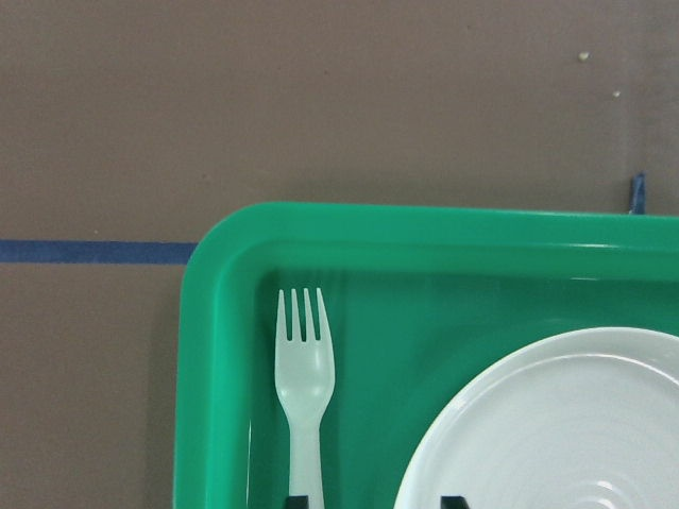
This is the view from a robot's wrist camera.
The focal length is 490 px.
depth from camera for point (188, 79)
about 22.2 cm
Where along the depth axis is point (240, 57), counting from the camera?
about 22.4 cm
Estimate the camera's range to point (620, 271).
about 21.9 cm
